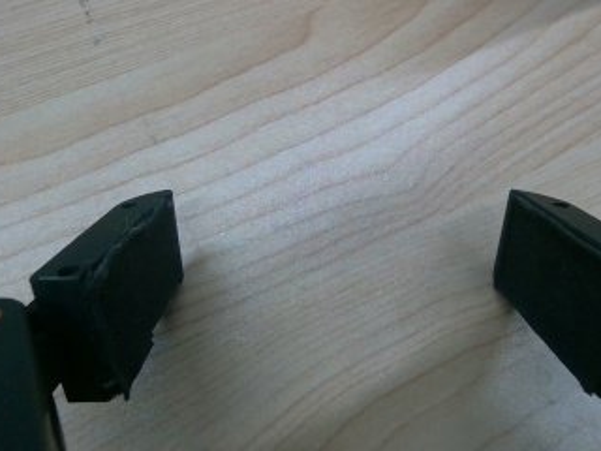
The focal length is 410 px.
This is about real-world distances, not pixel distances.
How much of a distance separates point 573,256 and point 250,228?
0.072 metres

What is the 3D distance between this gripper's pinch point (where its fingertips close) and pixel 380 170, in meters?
0.020

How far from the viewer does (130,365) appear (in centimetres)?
6.9

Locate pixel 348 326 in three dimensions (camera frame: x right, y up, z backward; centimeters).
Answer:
(1.2, -2.4, -9.7)

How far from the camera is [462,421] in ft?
0.291

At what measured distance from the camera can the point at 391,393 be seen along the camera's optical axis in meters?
0.091

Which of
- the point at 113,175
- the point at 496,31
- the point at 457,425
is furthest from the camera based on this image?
the point at 496,31

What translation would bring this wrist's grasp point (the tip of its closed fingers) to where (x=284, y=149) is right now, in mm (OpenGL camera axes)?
(-18, 24, -6)

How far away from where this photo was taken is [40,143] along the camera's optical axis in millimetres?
119

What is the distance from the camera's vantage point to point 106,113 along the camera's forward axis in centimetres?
12.3

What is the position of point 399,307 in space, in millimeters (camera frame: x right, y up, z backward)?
(24, -20, -99)

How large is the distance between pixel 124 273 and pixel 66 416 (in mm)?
45

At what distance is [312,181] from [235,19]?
6.8 centimetres

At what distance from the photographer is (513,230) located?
0.275 ft

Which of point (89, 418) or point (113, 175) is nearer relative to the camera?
point (89, 418)

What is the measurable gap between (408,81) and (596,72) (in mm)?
62

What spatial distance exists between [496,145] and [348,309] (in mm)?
66

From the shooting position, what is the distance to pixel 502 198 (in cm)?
11.1

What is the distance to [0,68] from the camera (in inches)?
5.14

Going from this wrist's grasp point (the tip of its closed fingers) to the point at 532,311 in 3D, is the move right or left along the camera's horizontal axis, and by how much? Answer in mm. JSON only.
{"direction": "right", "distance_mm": 34}

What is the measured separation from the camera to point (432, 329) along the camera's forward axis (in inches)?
3.81

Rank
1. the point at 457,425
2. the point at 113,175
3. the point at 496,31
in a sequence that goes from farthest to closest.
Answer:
the point at 496,31
the point at 113,175
the point at 457,425

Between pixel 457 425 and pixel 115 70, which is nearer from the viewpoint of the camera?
pixel 457 425

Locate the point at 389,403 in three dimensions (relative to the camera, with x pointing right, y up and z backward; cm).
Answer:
(2.0, -4.0, -9.0)

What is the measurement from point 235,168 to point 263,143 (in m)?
0.011

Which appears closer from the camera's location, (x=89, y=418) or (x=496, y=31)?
(x=89, y=418)

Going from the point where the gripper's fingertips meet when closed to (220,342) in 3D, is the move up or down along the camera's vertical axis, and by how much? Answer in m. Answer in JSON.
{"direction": "down", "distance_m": 0.025}
